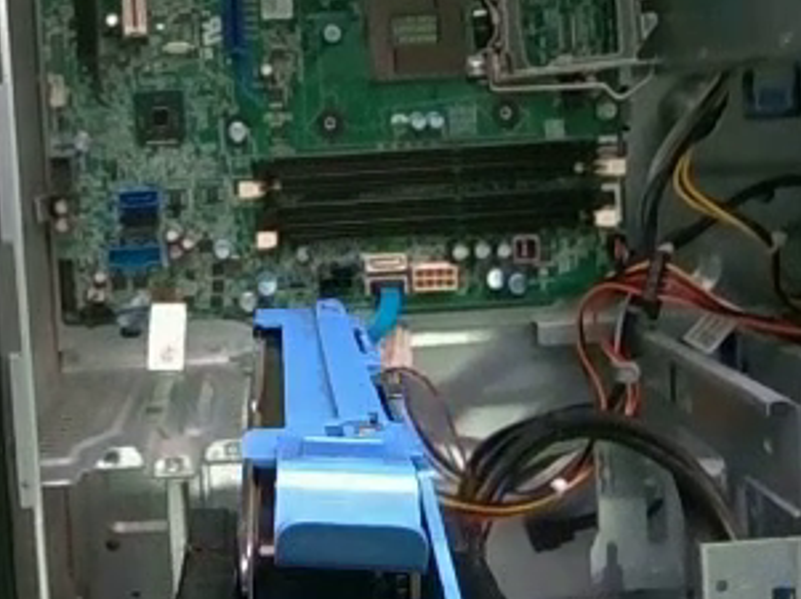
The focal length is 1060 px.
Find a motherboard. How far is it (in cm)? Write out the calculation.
Pixel: (341, 6)
Endpoints: (41, 37), (640, 14)
Apparent span = sqrt((640 - 41)^2 + (37 - 14)^2) = 599 px
Real span ≈ 24.6 cm
Depth = focal length * real span / apparent span = 1060 * 24.6 / 599 = 43.5 cm
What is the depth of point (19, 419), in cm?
29.8
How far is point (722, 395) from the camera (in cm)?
36.2
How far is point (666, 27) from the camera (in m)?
0.41
